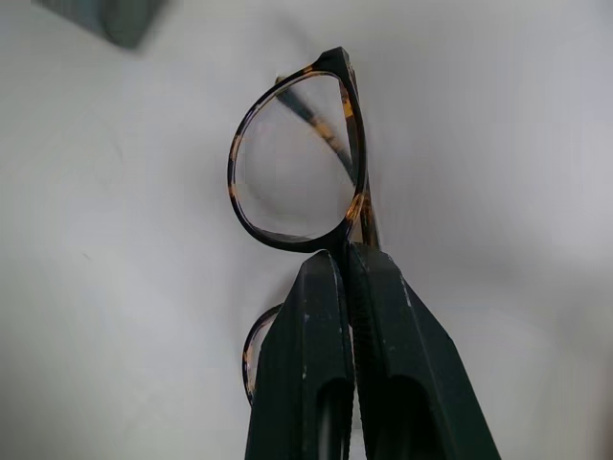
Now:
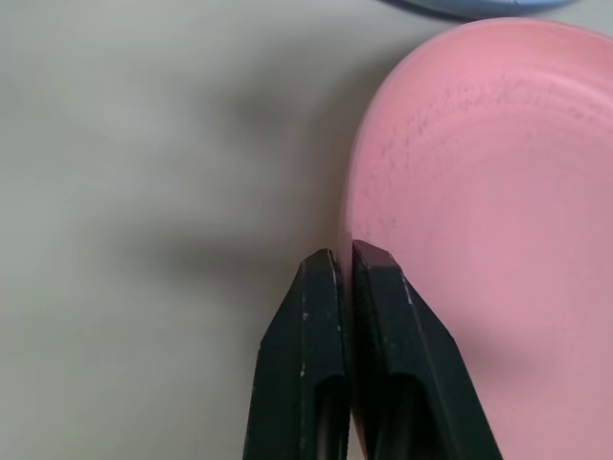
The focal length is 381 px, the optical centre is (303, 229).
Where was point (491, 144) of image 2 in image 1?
out of view
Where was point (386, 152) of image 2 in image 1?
out of view
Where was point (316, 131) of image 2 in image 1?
out of view
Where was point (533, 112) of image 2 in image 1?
out of view
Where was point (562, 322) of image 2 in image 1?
out of view
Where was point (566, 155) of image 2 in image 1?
out of view
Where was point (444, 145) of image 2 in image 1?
out of view
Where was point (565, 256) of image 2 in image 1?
out of view
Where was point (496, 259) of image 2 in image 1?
out of view
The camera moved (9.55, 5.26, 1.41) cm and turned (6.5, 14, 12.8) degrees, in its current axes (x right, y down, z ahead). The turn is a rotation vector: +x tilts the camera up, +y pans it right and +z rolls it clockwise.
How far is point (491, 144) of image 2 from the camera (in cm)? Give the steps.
In image 1: out of view, so can't triangulate
Depth by eye ≈ 14.5 cm
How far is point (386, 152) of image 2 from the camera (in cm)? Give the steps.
In image 1: out of view, so can't triangulate
Depth by eye ≈ 12.7 cm
